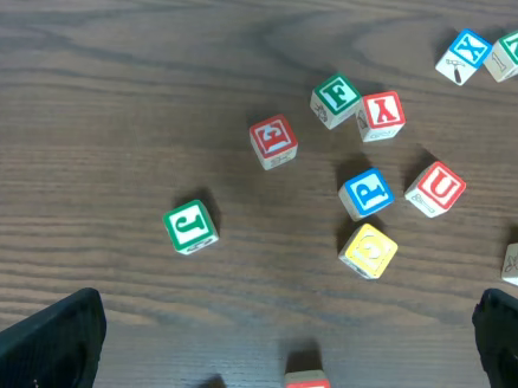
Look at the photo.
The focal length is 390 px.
> If the gripper moved left, as seen from its wrist camera, would that carry it toward the green-edged cube near (190, 227)?
yes
> From the camera's view, a person staring at the green-edged cube near (190, 227) hears 'look at the umbrella-marked cube near (335, 99)'. Which way do they turn, right or left?
right
> If a horizontal line sweeps down the photo from its top edge, which would it touch first, the green-edged cube near (190, 227) or the umbrella-marked cube near (335, 99)?
the umbrella-marked cube
